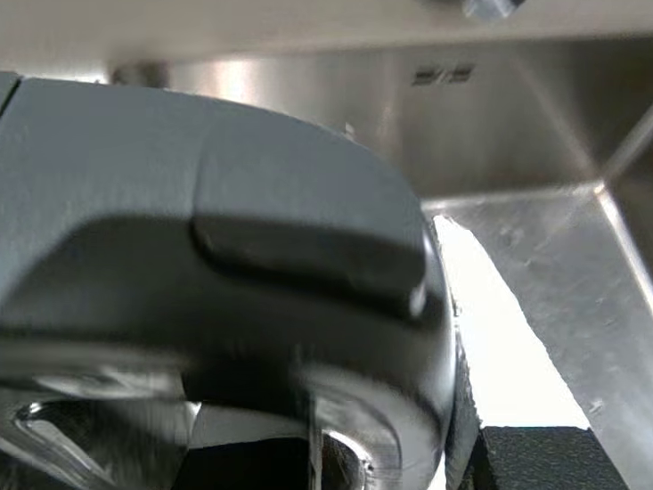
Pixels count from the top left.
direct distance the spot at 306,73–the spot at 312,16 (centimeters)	3.8
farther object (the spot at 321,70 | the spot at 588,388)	spot at 588,388
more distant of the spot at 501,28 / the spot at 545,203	spot at 545,203
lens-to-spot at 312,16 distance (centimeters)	41.4
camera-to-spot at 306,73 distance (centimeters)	42.4
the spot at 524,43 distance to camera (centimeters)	44.5
